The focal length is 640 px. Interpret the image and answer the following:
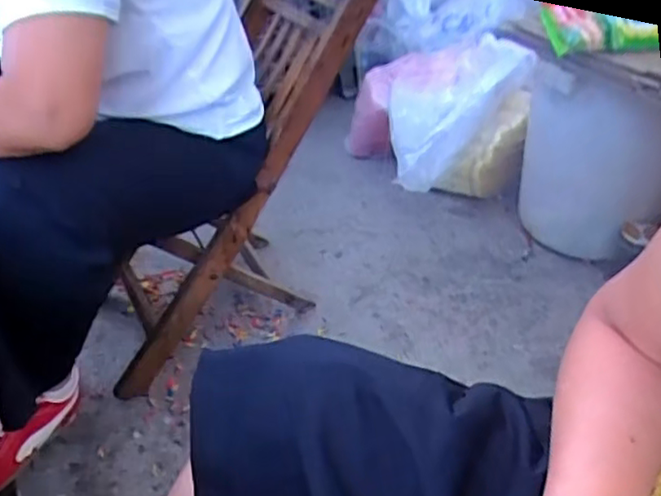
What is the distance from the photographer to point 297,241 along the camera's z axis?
1460 mm

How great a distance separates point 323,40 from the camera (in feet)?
3.303

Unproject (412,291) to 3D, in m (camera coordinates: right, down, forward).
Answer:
(0.172, 0.092, 1.348)

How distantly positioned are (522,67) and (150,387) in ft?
3.464

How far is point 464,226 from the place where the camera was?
58.92 inches

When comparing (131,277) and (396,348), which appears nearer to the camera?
(396,348)

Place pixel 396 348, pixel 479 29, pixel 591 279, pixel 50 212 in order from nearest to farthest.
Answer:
pixel 50 212, pixel 396 348, pixel 591 279, pixel 479 29

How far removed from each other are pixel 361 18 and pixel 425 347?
0.613 meters

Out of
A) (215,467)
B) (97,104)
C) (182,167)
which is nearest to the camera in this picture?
(215,467)

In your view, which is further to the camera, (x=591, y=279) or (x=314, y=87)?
(x=591, y=279)

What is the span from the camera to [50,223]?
714 millimetres

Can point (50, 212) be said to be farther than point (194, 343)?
No

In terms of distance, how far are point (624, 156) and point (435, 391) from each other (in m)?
1.032

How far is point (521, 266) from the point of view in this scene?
4.639ft

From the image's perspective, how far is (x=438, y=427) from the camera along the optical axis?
1.494 feet

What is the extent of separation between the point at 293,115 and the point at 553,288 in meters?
0.682

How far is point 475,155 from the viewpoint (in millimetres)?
1475

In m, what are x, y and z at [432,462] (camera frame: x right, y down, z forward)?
(0.070, 0.148, 0.441)

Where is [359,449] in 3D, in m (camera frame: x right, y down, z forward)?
(0.021, 0.150, 0.477)

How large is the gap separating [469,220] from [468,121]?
236 millimetres

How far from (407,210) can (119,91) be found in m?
0.863

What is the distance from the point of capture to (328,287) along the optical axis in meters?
1.344

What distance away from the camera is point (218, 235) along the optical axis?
105.9 centimetres
